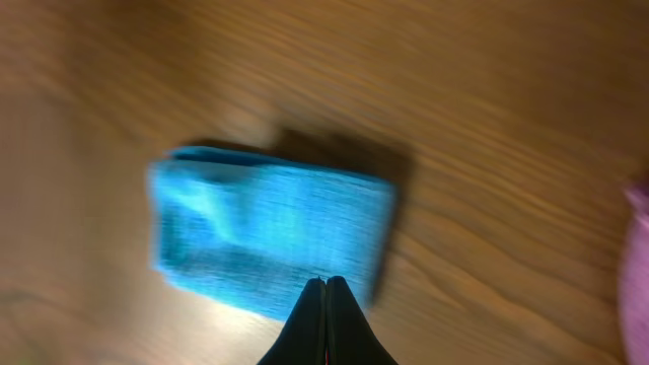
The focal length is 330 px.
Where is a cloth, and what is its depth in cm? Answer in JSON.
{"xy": [270, 228], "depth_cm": 21.9}
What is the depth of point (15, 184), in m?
0.298
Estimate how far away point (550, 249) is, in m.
0.203
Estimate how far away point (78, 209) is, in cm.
28.6
